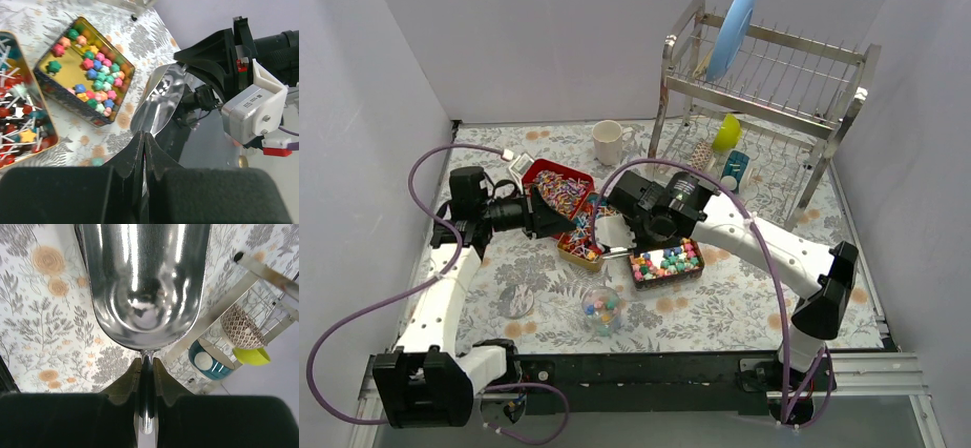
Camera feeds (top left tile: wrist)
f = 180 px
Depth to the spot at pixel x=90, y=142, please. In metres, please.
0.378 m
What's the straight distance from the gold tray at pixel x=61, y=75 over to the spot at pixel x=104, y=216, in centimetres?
38.5 cm
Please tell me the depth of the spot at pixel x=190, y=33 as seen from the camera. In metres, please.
0.773 m
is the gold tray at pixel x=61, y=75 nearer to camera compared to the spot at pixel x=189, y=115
yep
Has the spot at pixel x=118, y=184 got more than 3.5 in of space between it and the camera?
nope
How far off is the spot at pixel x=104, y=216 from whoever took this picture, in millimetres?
29 mm
